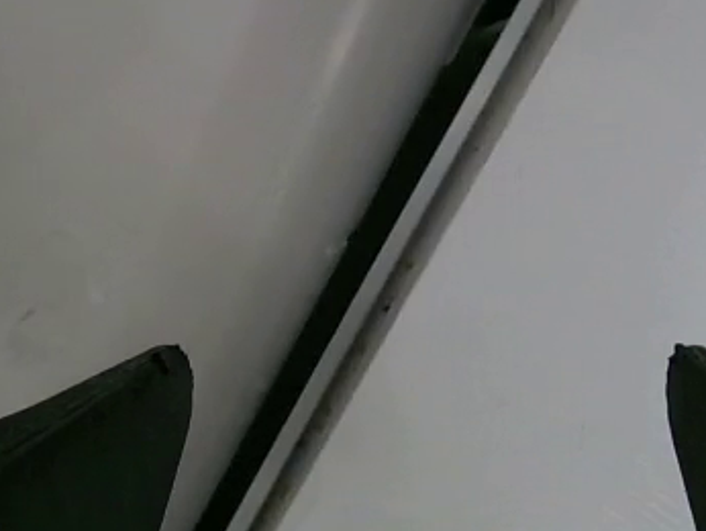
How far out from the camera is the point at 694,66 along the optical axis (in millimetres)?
338

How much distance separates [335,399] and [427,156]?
0.127 m

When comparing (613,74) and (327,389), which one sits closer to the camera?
(613,74)

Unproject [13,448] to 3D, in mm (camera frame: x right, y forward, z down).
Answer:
(-40, 101, 22)

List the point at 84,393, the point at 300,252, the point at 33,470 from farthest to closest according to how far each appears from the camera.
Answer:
the point at 300,252 > the point at 84,393 > the point at 33,470

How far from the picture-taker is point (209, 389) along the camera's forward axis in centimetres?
37.1

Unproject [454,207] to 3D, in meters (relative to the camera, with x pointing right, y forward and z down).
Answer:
(0.047, 0.365, -0.027)

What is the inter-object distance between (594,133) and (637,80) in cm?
3.0

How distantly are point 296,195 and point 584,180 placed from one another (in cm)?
12.8

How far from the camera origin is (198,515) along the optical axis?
1.343 feet

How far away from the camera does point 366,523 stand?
372 mm

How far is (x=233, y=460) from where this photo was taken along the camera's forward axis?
1.355ft

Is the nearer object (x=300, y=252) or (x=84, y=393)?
(x=84, y=393)

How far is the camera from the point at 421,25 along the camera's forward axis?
36.9cm

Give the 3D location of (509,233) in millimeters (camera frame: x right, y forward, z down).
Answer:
(71, 357, -14)

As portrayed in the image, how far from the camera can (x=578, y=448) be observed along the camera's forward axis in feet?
1.145

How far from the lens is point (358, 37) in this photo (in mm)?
336

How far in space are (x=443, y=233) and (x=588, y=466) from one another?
12.4 centimetres

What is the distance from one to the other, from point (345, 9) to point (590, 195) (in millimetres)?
132

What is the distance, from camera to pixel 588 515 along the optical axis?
0.348 metres

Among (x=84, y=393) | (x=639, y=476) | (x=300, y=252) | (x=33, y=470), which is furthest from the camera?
(x=300, y=252)

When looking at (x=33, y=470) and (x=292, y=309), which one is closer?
(x=33, y=470)

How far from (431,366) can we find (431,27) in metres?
0.159
